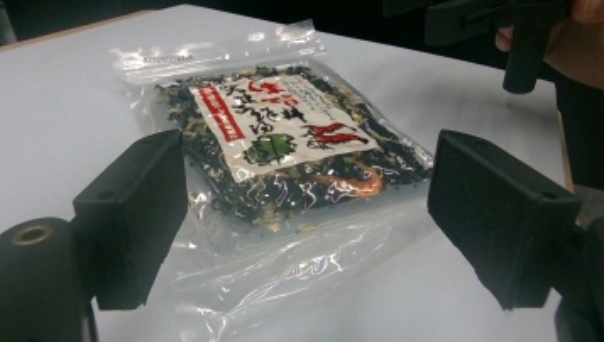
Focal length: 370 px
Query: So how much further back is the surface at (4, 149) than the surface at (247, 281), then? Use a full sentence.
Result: In this image, the surface at (4, 149) is behind the surface at (247, 281) by roughly 65 mm.
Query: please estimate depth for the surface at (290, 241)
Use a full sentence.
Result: Relative to the camera, the surface at (290, 241) sits at a depth of 185 mm.
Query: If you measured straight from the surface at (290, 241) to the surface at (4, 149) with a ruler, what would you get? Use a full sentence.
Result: The surface at (290, 241) and the surface at (4, 149) sit about 202 mm from each other.
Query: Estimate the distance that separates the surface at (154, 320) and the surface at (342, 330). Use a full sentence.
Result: The vector from the surface at (154, 320) to the surface at (342, 330) has a length of 78 mm.
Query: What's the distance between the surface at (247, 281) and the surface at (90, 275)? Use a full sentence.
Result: The segment joining the surface at (247, 281) and the surface at (90, 275) has a length of 101 mm.
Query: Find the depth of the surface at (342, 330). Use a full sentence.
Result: Along the camera's viewing axis, the surface at (342, 330) is 155 mm out.
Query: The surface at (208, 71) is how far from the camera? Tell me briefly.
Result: The surface at (208, 71) is at a depth of 324 mm.
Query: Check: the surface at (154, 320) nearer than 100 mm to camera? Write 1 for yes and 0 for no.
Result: 0
